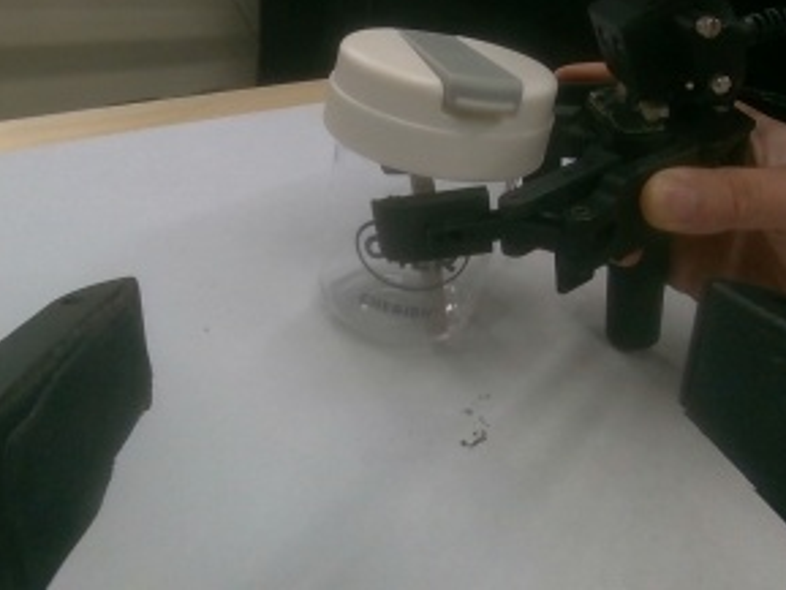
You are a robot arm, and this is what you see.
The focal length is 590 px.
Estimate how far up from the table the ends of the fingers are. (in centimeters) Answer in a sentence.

The tips are 9.9 centimetres up.

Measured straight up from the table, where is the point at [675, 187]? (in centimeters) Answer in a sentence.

Its height is 10.2 centimetres.

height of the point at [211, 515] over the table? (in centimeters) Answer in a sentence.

Its height is 0.0 centimetres.

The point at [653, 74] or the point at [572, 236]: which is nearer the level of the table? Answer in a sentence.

The point at [572, 236] is lower.

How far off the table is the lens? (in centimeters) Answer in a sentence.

The camera is at 16.5 centimetres.

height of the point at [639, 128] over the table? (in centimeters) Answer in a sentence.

Its height is 11.0 centimetres.

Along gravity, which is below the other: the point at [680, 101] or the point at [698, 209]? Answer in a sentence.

The point at [698, 209] is lower.

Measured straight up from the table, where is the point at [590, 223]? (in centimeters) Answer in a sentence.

It's 8.8 centimetres up.

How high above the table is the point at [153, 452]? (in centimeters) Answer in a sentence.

Its height is 0.0 centimetres.

